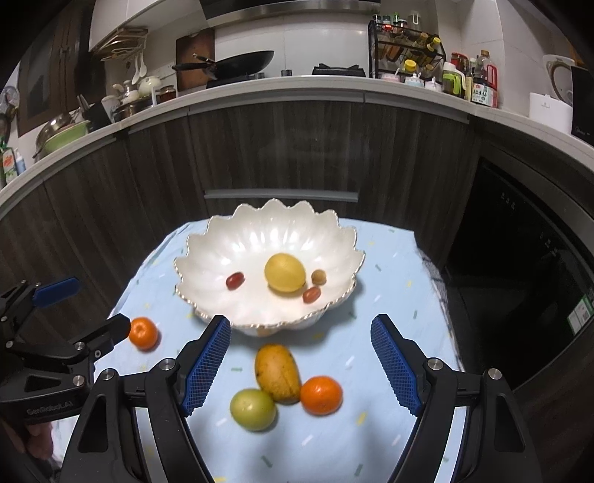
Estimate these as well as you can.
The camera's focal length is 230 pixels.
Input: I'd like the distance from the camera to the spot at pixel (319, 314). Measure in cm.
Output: It's about 24.5 centimetres away.
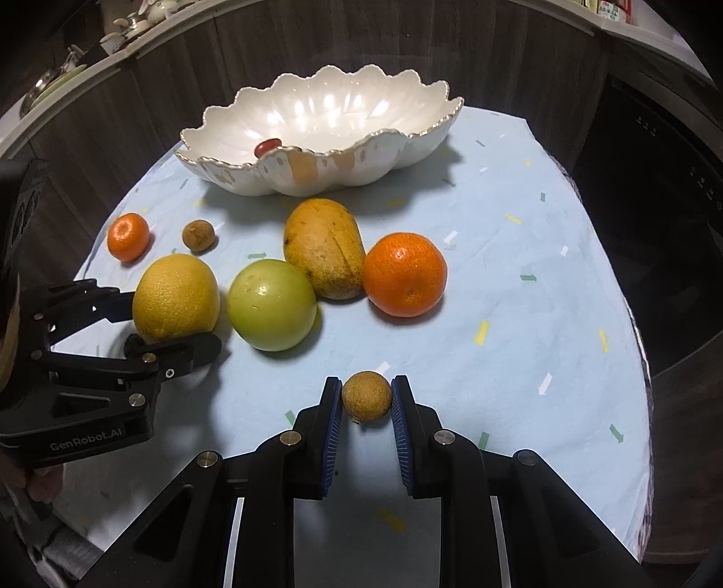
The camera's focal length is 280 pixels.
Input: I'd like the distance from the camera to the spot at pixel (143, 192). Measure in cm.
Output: It's about 25.2 centimetres away.
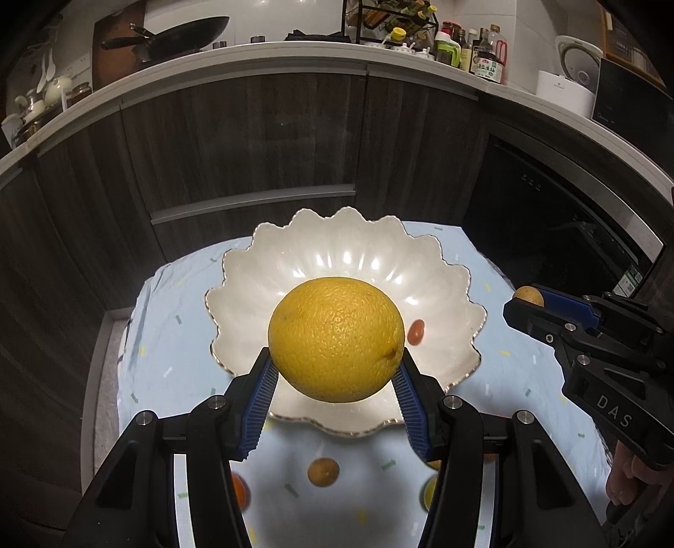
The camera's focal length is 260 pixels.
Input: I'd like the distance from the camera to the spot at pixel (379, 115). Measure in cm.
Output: It's about 53.8 centimetres away.
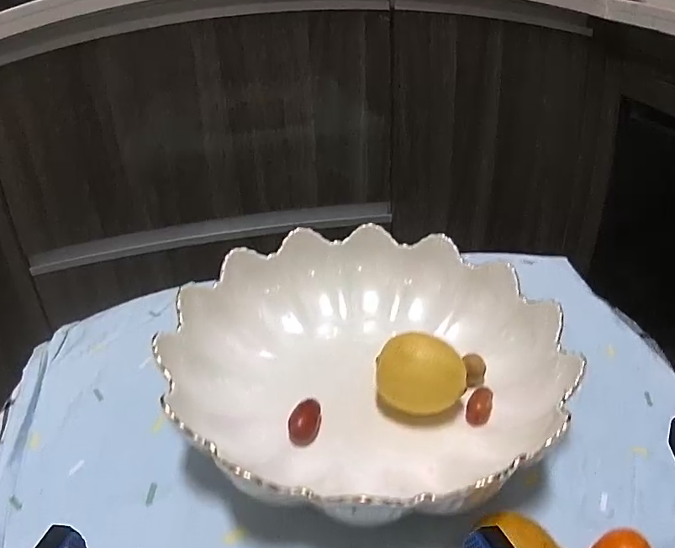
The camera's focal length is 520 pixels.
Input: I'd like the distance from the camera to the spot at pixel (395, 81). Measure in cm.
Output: It's about 72.4 centimetres away.
